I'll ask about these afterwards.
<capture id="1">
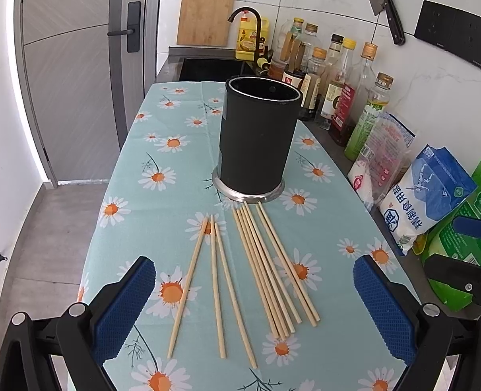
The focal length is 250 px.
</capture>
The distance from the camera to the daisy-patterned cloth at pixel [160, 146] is 45.9 centimeters.
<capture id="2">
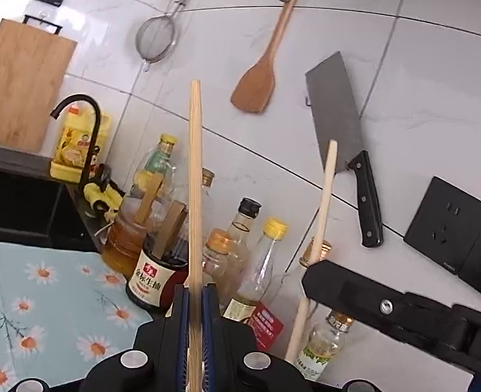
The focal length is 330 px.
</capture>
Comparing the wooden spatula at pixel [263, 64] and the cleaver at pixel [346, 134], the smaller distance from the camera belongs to the cleaver.
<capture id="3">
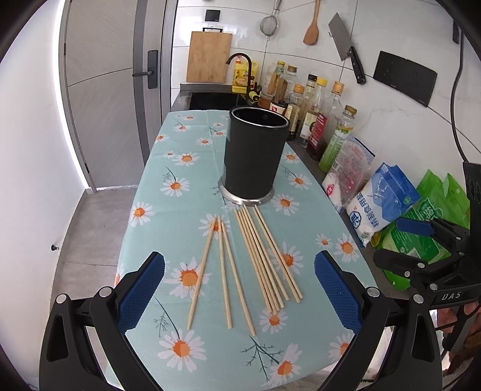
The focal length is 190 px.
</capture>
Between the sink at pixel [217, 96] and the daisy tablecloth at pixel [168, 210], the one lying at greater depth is the sink.
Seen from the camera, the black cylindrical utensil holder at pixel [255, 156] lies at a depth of 29.8 centimeters.
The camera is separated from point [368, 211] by 32.1 centimeters.
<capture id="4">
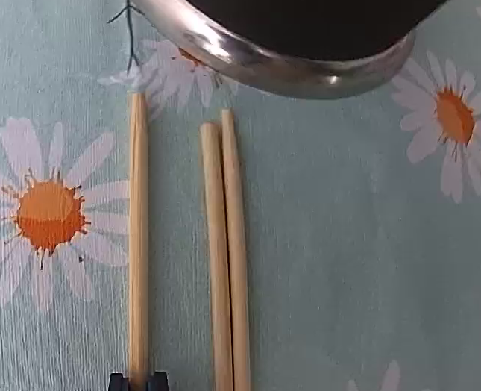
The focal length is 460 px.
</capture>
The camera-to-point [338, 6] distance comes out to 11.7 centimeters.
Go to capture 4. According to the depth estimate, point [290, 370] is 13.4 centimeters from the camera.
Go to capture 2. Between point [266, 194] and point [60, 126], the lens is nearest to point [266, 194].
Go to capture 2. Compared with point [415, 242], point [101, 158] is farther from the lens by 64.9 centimeters.
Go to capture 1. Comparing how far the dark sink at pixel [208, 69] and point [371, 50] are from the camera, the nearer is point [371, 50].
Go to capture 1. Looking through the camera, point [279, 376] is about 19.7 centimeters away.
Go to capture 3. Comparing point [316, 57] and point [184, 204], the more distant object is point [316, 57].
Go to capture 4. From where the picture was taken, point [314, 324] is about 13.9 centimeters away.
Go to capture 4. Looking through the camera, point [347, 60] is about 14.9 centimeters away.
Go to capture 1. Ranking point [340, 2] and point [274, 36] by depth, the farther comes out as point [274, 36].
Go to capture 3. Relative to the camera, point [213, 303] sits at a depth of 22.6 centimeters.
